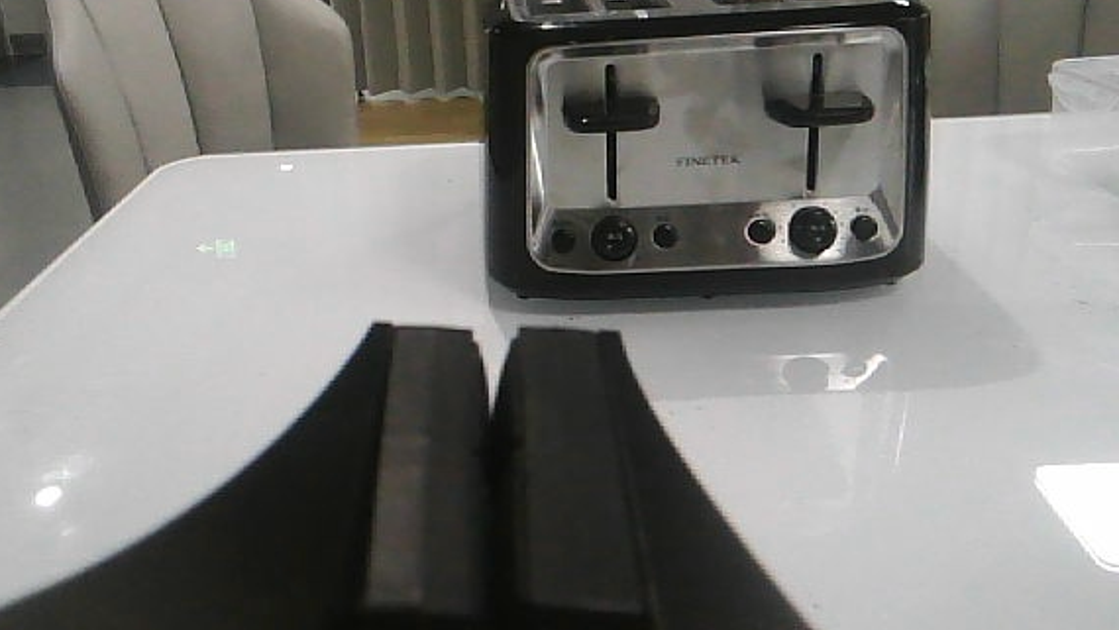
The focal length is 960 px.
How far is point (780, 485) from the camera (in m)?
0.414
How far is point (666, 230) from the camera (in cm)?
56.2
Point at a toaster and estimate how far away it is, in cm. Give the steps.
Pixel: (705, 132)
Edge pixels: (488, 134), (925, 125)
Size in pixels = √((925 − 488)² + (134 − 125)²) = 437 px
True size ≈ 24.8 cm
Distance = focal length × true size / size in pixels = 960 × 24.8 / 437 = 54.5 cm
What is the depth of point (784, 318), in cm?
55.6
